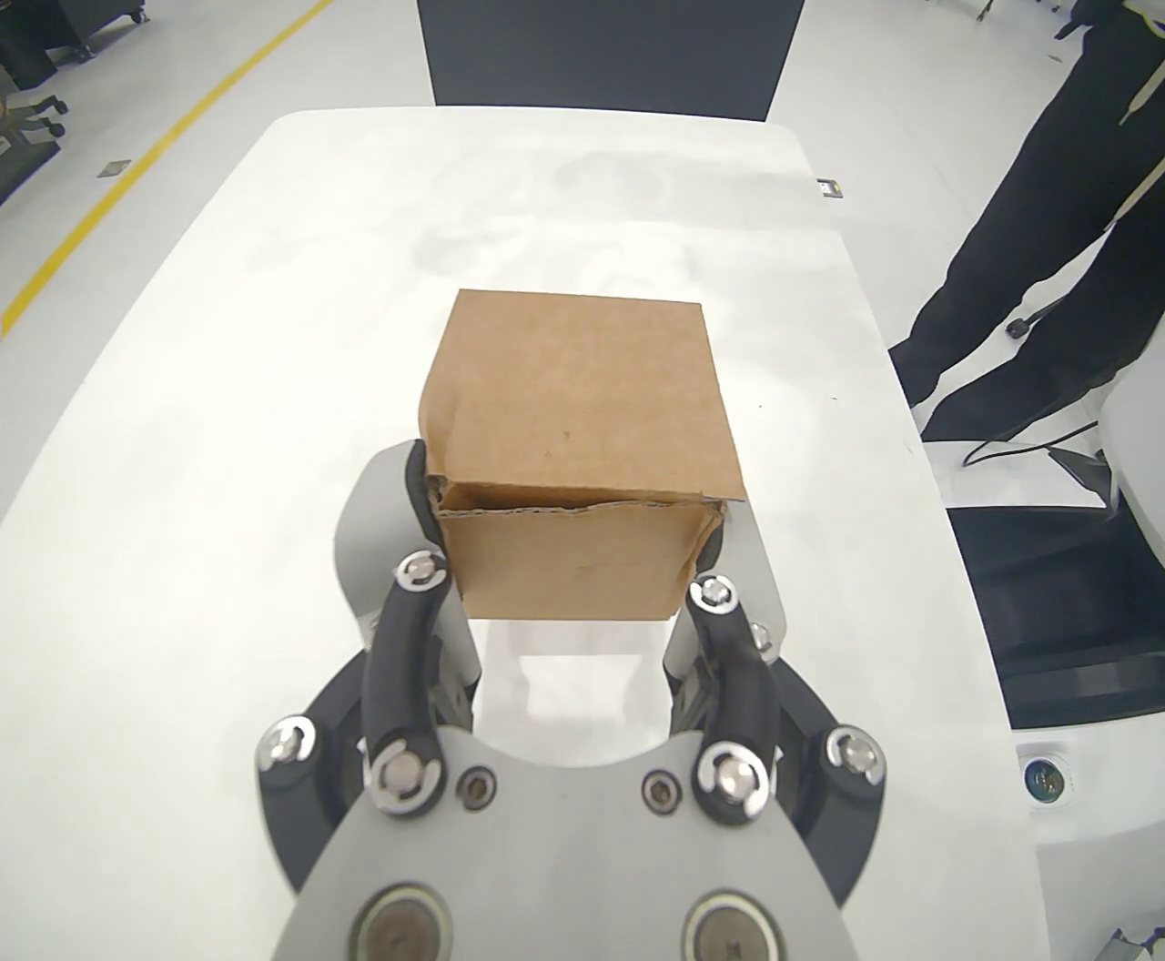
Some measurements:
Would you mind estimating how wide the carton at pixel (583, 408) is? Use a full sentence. From the image, the width of the carton at pixel (583, 408) is estimated at 0.075 meters.
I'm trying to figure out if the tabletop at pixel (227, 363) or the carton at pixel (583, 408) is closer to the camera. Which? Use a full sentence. When the tabletop at pixel (227, 363) and the carton at pixel (583, 408) are compared by distance to the camera, the closer is the carton.
